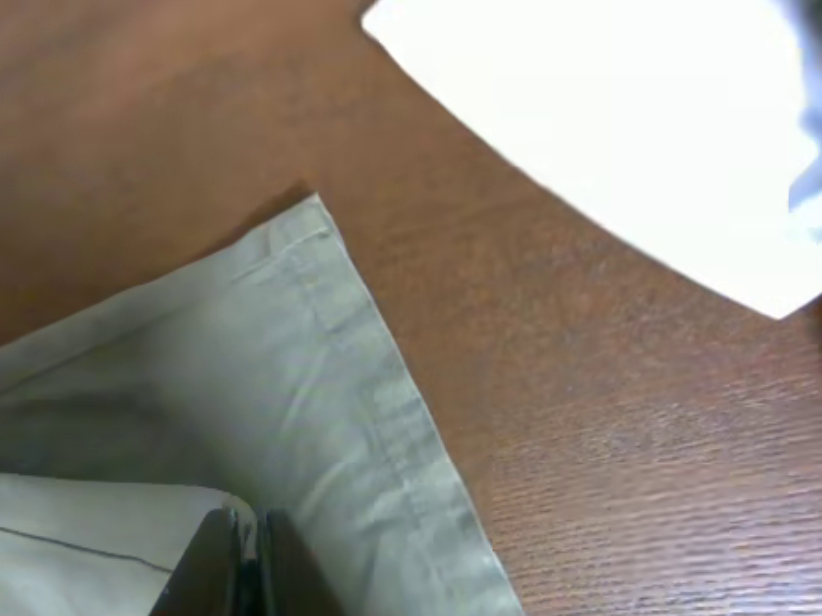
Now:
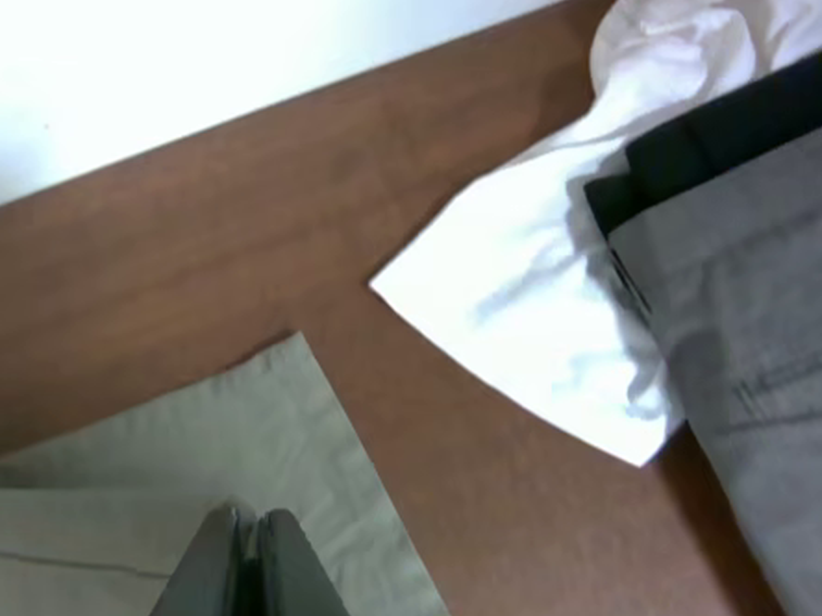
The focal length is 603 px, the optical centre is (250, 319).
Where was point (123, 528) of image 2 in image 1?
[26, 381]
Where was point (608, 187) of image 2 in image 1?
out of view
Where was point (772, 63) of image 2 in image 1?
out of view
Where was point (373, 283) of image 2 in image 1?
[365, 22]
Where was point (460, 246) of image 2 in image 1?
out of view
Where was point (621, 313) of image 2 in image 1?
[813, 47]
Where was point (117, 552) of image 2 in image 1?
[21, 410]
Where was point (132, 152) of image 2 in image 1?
out of view
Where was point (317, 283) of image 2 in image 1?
[286, 26]
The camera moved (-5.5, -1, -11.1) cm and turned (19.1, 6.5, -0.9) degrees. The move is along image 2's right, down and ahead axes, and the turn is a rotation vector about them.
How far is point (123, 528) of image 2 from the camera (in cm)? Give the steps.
In image 1: (26, 381)
Lens distortion: small
Without the rotation = (26, 381) rotated by (-19.1, -6.5, 0.9) degrees = (-86, 605)
Shift in x = -86 - 123 = -209 px
Pixels from centre = -86 - 250 = -336 px
Depth = (focal length × move right - pixels from centre × move ahead) / shift = (603 × (-5.5) - (-336) × (-11.1)) / (-209) = (-3316.5 - 3729.6) / (-209) = -7046.1 / (-209) = 33.7 cm
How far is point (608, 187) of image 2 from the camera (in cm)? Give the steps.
In image 1: out of view, so can't triangulate
Depth ≈ 34.3 cm
